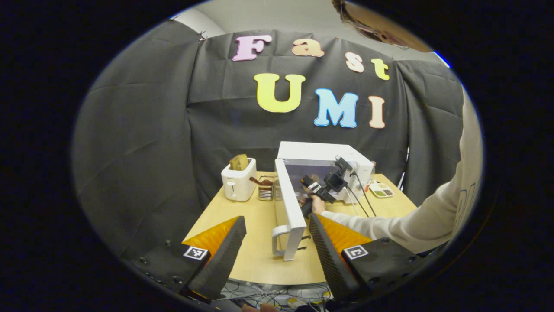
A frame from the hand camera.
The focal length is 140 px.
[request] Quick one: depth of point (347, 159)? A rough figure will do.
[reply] about 0.56 meters
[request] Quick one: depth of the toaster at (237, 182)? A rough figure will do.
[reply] about 0.60 meters
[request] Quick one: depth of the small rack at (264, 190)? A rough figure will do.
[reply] about 0.66 meters
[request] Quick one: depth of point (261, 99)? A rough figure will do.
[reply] about 0.86 meters
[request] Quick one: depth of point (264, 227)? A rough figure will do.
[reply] about 0.50 meters
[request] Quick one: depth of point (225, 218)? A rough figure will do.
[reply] about 0.53 meters
